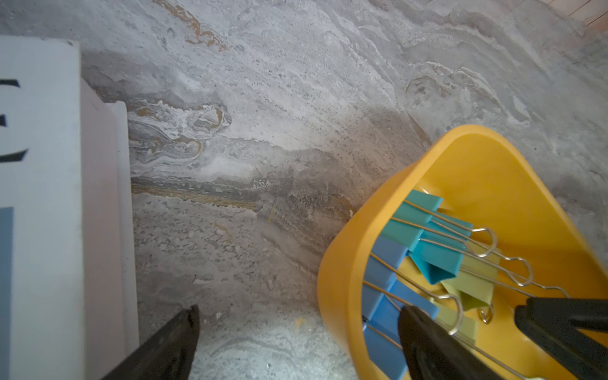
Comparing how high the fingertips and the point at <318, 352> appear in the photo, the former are higher.
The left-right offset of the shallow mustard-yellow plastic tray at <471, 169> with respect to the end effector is 114 mm to the right.
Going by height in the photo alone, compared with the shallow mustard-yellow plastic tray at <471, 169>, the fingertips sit lower.
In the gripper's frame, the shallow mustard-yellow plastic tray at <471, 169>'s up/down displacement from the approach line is 36 mm up.
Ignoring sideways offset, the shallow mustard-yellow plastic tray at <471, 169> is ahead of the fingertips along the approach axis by 70 mm.
